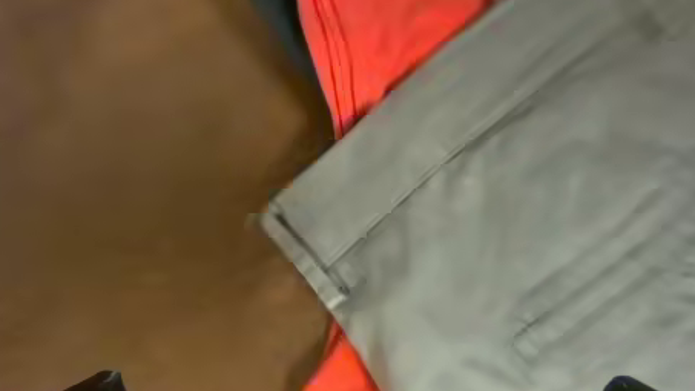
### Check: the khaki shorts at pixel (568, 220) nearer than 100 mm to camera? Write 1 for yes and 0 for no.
0

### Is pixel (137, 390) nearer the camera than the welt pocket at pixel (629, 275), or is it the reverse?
welt pocket at pixel (629, 275)

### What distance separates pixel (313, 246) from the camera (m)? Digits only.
0.213

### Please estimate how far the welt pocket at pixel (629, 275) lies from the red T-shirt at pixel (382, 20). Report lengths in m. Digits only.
0.140

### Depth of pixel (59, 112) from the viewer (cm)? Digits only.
25.9

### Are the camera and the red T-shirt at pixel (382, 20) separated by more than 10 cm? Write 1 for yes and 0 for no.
1

